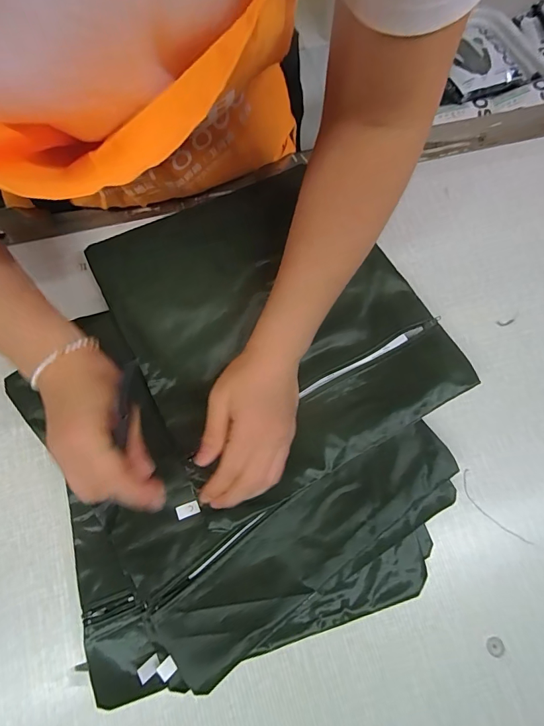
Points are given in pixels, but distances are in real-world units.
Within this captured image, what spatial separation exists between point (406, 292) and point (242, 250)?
0.17m

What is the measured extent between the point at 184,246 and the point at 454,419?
0.30 metres

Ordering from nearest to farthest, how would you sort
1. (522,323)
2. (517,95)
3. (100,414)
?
(100,414), (522,323), (517,95)

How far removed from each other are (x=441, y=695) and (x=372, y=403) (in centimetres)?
22.5

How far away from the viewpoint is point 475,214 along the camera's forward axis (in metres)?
0.42

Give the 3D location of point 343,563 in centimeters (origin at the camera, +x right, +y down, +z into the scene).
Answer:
(5.6, 15.8, 29.8)

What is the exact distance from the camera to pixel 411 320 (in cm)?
36.0

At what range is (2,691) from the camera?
28.1 cm

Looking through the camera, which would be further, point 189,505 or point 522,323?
point 522,323

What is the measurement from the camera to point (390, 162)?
0.26 metres

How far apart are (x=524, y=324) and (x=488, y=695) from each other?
0.32 metres

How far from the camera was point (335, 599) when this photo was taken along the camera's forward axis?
0.30 meters

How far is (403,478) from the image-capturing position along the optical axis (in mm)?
314

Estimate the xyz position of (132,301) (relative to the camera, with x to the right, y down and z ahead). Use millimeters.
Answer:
(-129, -57, 350)

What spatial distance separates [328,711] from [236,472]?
0.631 ft

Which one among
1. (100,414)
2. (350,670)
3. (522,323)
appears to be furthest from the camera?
(522,323)

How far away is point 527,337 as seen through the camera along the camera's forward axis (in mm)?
381

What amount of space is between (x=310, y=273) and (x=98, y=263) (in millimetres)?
209

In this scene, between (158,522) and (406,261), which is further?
(406,261)

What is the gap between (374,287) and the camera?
0.37 metres

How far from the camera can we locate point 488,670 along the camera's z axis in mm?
298

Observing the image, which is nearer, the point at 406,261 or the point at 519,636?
the point at 519,636

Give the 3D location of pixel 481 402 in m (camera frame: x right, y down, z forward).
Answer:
(0.199, 0.037, 0.360)
